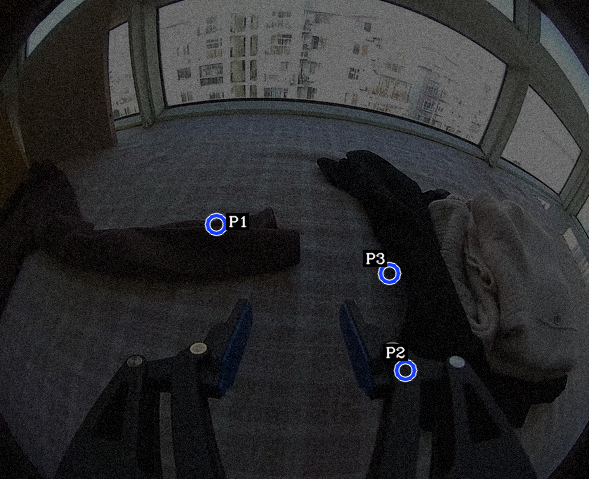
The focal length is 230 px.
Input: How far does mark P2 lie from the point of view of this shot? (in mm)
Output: 61 mm
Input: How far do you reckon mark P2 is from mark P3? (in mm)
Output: 137 mm
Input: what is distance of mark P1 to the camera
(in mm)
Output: 197 mm
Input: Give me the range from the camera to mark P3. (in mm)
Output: 189 mm
